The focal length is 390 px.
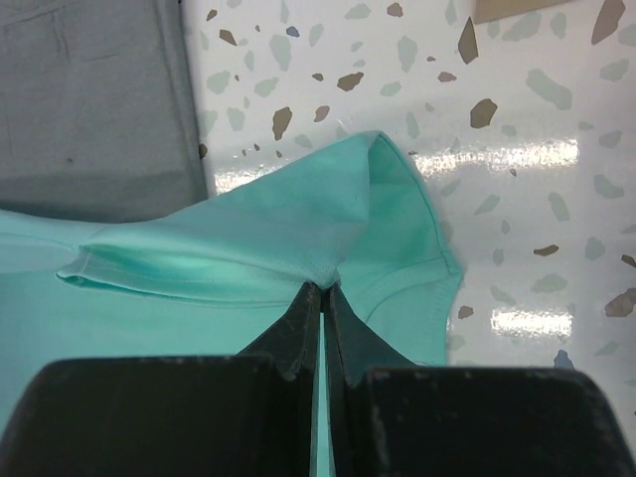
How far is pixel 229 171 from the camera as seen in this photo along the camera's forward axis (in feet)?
1.02

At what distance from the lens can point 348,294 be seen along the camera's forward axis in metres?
0.29

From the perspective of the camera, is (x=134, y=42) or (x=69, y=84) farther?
(x=69, y=84)

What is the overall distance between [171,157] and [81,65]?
0.374ft

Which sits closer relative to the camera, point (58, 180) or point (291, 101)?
point (291, 101)

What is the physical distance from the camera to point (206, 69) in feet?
1.00

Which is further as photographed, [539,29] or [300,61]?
[300,61]

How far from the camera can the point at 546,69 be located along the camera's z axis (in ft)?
0.76

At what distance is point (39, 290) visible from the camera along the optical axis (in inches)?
15.61

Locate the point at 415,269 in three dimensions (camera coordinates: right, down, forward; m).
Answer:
(0.062, 0.017, 0.271)

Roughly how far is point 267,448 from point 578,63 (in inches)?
10.73

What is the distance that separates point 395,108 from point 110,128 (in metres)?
0.23

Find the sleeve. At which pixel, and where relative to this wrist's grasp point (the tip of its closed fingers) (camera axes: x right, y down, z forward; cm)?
(397, 239), offset (5.1, -2.1, 12.1)

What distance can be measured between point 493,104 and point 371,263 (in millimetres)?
129

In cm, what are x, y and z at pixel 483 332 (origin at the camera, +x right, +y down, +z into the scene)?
(10.8, 6.0, 26.7)

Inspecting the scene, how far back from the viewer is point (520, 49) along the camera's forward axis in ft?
0.77

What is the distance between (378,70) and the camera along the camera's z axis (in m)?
0.26

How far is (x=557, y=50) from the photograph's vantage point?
0.749ft
